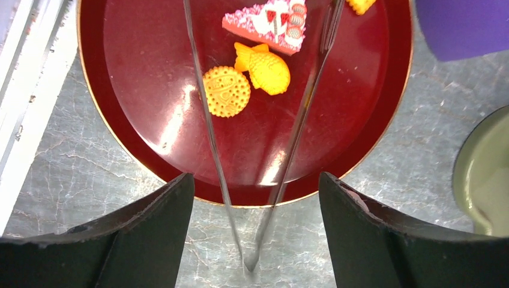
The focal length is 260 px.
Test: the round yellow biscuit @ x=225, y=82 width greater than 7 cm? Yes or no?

No.

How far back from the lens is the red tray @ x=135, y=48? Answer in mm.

238

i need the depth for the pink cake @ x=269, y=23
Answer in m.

0.215

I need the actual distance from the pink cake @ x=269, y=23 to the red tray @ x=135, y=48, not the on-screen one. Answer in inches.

5.0

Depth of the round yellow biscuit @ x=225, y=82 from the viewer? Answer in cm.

24.0

